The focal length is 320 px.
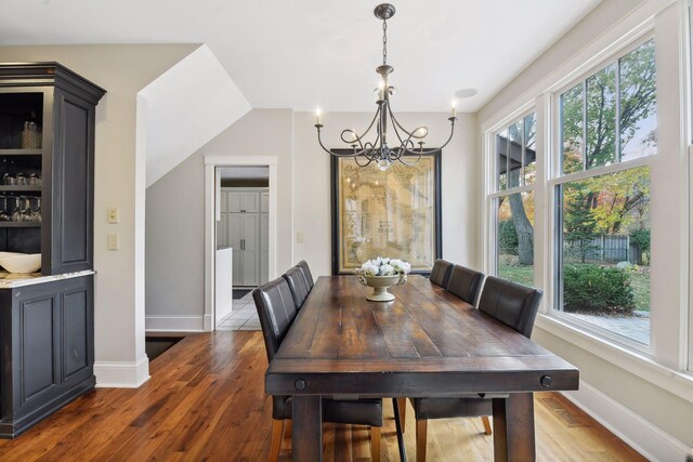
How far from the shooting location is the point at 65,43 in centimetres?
247

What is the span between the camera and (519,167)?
10.1 feet

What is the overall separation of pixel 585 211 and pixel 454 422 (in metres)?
1.68

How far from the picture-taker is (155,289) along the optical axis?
3.68 meters

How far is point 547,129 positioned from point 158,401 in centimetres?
356

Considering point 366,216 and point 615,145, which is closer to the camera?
point 615,145

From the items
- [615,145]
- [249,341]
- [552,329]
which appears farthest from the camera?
[249,341]

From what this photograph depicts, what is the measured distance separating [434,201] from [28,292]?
358 cm

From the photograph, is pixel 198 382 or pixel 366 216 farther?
pixel 366 216

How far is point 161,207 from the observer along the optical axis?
3.66 metres

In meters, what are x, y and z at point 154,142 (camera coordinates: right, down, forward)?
(-1.87, -0.87, 3.13)

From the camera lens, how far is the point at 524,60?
2.68m

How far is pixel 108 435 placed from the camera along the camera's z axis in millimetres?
1888

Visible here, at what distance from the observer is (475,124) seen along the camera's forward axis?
3.84 metres

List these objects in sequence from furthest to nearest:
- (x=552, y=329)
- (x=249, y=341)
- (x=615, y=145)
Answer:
(x=249, y=341), (x=552, y=329), (x=615, y=145)

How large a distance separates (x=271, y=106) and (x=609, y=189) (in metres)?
3.20

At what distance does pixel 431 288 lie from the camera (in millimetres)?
2439

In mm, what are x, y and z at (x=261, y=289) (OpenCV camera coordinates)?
(-391, 269, 1480)

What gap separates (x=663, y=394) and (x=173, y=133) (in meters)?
4.10

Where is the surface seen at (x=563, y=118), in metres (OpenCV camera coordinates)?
(1.69, -0.87, 2.50)

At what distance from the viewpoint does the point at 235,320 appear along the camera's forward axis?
414cm

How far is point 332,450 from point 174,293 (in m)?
2.75

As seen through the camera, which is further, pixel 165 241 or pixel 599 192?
pixel 165 241
